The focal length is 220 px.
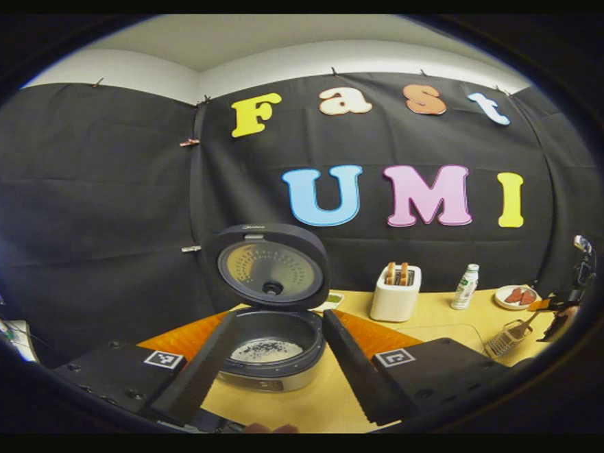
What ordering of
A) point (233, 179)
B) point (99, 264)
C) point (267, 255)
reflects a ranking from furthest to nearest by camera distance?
point (233, 179) → point (99, 264) → point (267, 255)

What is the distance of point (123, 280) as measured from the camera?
70.1 cm

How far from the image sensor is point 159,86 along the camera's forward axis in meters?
0.849

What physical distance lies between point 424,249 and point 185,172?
47.93 inches

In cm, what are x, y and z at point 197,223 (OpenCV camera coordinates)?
(-55.0, -1.6, 106.5)

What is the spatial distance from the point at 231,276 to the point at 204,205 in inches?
29.45

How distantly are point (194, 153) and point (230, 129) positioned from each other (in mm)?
262

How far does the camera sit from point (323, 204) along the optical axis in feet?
2.875

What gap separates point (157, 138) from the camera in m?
0.840

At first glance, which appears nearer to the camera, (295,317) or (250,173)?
(295,317)

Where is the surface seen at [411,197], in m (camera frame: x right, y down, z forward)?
(0.423, -0.123, 0.760)

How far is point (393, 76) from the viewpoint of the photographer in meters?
0.667

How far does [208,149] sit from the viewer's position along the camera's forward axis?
3.311ft

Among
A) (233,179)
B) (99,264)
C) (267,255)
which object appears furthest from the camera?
(233,179)

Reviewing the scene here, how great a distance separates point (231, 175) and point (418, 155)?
836 millimetres

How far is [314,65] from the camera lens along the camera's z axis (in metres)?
0.831

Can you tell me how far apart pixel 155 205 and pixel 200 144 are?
0.457 meters

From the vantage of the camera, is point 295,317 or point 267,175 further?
point 267,175

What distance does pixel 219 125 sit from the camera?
97.4cm

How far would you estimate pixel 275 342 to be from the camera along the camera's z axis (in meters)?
0.455

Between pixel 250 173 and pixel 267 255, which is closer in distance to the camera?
pixel 267 255

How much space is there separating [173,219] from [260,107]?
771 mm

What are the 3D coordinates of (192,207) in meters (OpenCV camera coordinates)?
(-0.581, -0.117, 1.055)
